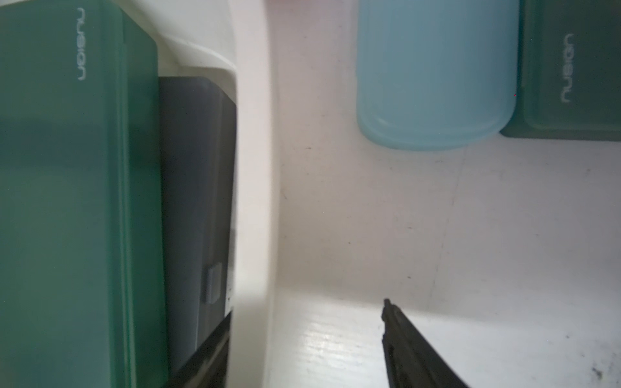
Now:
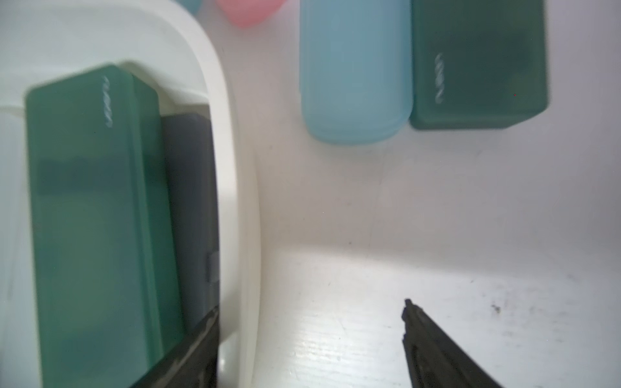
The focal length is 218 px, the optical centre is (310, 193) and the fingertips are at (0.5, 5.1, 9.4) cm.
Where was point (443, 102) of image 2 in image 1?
[570, 103]
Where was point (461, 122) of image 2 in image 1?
[590, 132]
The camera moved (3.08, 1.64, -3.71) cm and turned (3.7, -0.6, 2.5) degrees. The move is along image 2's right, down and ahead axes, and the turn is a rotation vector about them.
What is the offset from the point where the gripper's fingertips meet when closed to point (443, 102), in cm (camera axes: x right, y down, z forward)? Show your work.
In image 1: (570, 103)
Lens distortion: small
With the camera's turn undone = (570, 103) rotated by (-3.7, 0.6, -2.5) degrees = (565, 107)
Disparity in x = 565 − 443 = 122 px
Pixels from centre = 565 − 310 = 255 px
Depth = (focal length × move right − pixels from centre × move ahead) / disparity = (218 × 3.08 − 255 × (-3.71)) / 122 = (671.44 − (-946.05)) / 122 = 1617.49 / 122 = 13.3 cm
Right of the camera ≈ 8.1 cm
Down from the camera ≈ -5.2 cm
From the fingertips = (right, down, depth) − fingertips = (8.1, -5.2, 13.3) − (0.5, 5.1, 9.4) = (7.6, -10.3, 3.9) cm
Between the fingers? no
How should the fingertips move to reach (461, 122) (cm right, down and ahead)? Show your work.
In image 1: (590, 132)
Lens distortion: small
With the camera's turn undone = (590, 132) rotated by (-3.7, 0.6, -2.5) degrees = (588, 134)
Disparity in x = 588 − 461 = 127 px
Pixels from centre = 588 − 310 = 278 px
Depth = (focal length × move right − pixels from centre × move ahead) / disparity = (218 × 3.08 − 278 × (-3.71)) / 127 = (671.44 − (-1031.38)) / 127 = 1702.82 / 127 = 13.4 cm
Right of the camera ≈ 9.3 cm
Down from the camera ≈ -4.0 cm
From the fingertips = (right, down, depth) − fingertips = (9.3, -4.0, 13.4) − (0.5, 5.1, 9.4) = (8.8, -9.1, 4.0) cm
Between the fingers? no
